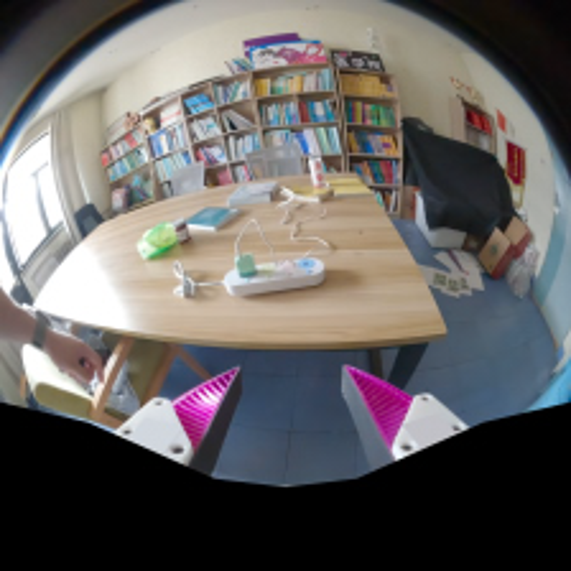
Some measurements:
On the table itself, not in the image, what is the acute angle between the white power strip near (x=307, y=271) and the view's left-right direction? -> Roughly 5°.
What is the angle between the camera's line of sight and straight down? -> Roughly 49°.
